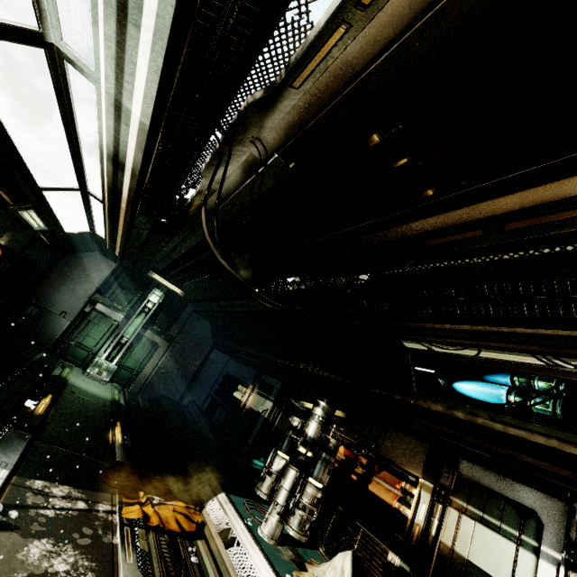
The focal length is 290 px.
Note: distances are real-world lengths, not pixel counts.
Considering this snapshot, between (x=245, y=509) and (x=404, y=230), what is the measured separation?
5787 millimetres

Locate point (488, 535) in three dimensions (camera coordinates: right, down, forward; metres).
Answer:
(2.79, 3.46, 4.03)

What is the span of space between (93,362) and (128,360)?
138 cm

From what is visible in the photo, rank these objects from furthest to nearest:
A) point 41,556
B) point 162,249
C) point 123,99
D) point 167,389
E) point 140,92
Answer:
point 167,389 → point 162,249 → point 41,556 → point 123,99 → point 140,92

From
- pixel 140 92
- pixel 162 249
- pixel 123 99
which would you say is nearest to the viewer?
pixel 140 92

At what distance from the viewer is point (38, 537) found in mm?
3166

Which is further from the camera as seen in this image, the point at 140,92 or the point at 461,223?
the point at 461,223

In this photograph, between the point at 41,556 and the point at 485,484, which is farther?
the point at 485,484

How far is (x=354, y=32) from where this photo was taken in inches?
75.9

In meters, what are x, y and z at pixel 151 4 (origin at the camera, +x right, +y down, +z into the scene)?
(-0.83, -1.73, 1.76)

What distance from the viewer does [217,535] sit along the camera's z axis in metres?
4.84

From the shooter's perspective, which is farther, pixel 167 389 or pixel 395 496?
pixel 167 389

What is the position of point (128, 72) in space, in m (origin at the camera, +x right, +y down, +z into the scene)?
(-1.29, -1.75, 2.33)

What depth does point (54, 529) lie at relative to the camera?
3383 millimetres

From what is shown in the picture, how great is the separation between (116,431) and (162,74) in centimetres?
776

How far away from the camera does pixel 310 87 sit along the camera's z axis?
7.91ft

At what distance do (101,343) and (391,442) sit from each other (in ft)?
36.4

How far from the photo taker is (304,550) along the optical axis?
5246 millimetres

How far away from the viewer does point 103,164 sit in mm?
4102

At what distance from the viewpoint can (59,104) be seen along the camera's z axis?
318cm

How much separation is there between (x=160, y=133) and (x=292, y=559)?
630 centimetres

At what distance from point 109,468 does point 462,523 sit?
5853 millimetres

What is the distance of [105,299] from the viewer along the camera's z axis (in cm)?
1159
